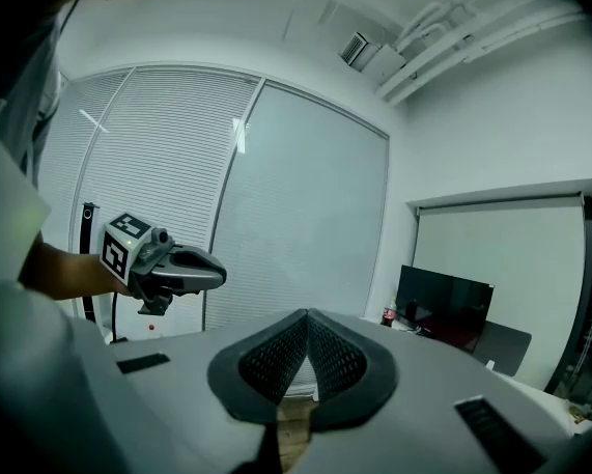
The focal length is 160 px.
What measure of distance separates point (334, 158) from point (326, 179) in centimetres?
19.2

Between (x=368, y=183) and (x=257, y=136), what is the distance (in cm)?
87.9

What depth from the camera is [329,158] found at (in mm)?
1032

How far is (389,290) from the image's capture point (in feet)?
3.901

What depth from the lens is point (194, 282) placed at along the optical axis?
0.189 meters

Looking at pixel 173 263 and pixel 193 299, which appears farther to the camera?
pixel 193 299

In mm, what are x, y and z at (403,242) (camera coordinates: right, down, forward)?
(964, 48, 1219)

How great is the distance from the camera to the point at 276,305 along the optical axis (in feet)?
3.179

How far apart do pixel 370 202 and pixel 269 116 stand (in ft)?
3.201

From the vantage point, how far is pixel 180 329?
804 mm

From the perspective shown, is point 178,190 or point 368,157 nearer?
point 178,190

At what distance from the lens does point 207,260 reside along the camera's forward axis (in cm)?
22.4

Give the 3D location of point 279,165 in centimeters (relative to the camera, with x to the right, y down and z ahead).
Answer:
(-11.0, -45.6, 95.1)

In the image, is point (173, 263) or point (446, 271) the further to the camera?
point (446, 271)

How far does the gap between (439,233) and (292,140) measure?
1344 mm

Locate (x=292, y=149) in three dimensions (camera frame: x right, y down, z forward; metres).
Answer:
(-0.028, -0.580, 0.968)

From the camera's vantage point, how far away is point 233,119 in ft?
2.819

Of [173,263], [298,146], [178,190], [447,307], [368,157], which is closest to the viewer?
[173,263]

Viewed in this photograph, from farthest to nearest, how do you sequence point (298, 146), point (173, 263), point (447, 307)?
point (298, 146), point (447, 307), point (173, 263)

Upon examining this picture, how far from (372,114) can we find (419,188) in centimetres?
79.9

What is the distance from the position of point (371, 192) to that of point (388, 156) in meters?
0.433

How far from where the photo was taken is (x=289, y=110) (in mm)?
951

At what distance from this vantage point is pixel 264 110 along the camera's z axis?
90.9 centimetres
